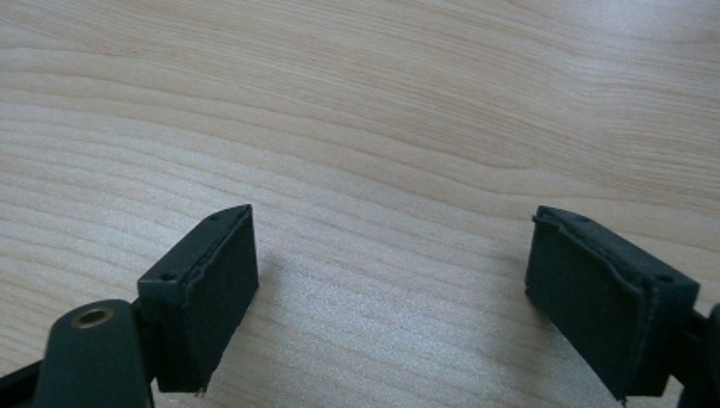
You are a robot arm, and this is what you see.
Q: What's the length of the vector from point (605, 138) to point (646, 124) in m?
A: 0.018 meters
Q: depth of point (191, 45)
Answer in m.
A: 0.152 meters
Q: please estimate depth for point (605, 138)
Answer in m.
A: 0.127 meters
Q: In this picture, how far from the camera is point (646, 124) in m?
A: 0.130 meters
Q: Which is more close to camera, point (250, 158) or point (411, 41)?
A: point (250, 158)
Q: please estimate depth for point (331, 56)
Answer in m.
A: 0.148 meters
